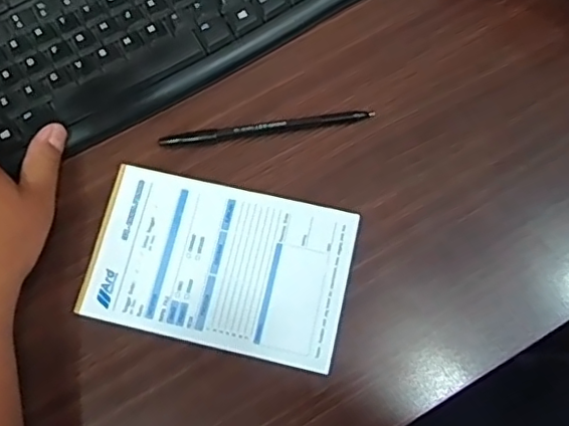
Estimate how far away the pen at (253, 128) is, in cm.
42.1
